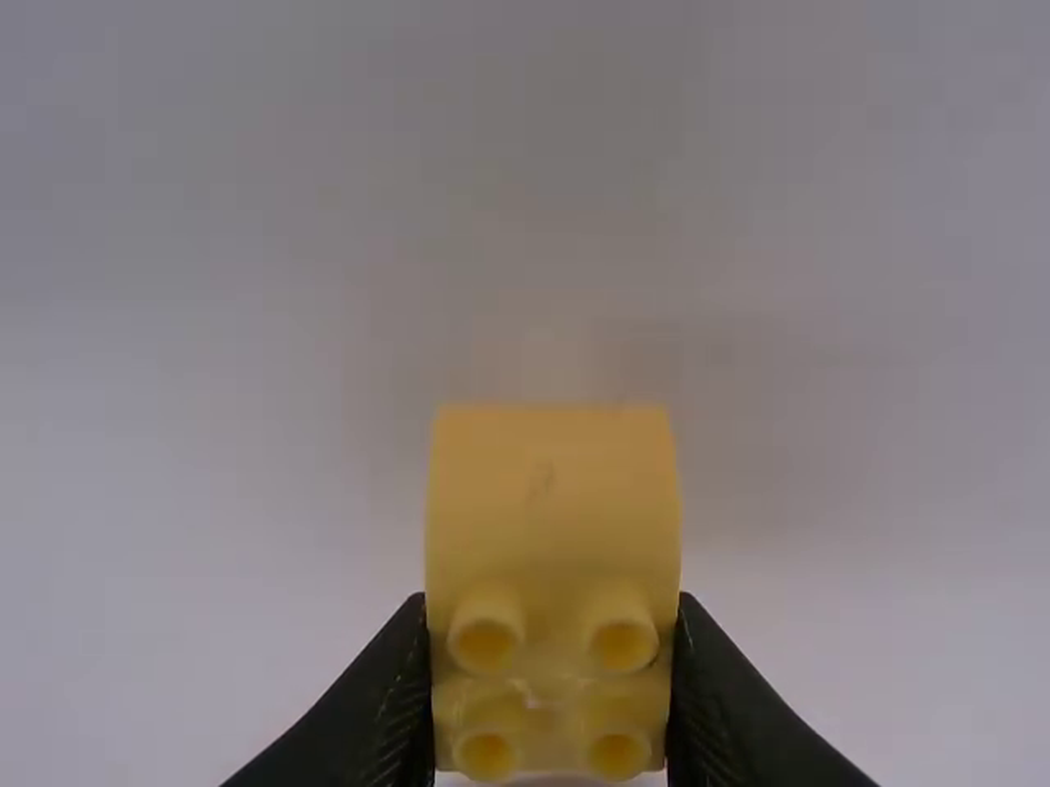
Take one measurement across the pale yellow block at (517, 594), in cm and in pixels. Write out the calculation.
Real span ≈ 3.2 cm
Edges: (427, 594), (676, 594)
Span in pixels = 676 − 427 = 249 px
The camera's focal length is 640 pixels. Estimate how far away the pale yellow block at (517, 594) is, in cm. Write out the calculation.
Distance = focal length × real span ÷ span in pixels = 640 × 3.2 ÷ 249 = 8.2 cm
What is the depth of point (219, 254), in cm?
10.3
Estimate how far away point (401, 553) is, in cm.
13.0
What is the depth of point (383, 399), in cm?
11.5
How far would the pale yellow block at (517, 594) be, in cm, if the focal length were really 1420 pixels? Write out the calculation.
Distance = focal length × real span ÷ span in pixels = 1420 × 3.2 ÷ 249 = 18.2 cm
